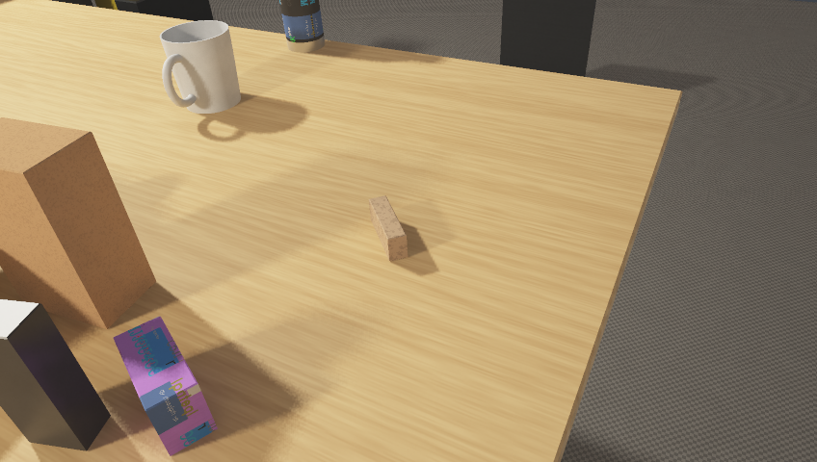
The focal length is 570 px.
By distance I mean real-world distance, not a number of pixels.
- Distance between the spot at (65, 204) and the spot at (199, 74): 351 millimeters
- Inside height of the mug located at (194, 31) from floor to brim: 85 millimeters
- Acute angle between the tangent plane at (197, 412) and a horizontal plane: 90 deg
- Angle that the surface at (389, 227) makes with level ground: 1 deg
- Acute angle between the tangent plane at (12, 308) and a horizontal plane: 0 deg
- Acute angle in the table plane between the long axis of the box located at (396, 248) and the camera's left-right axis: 72 deg
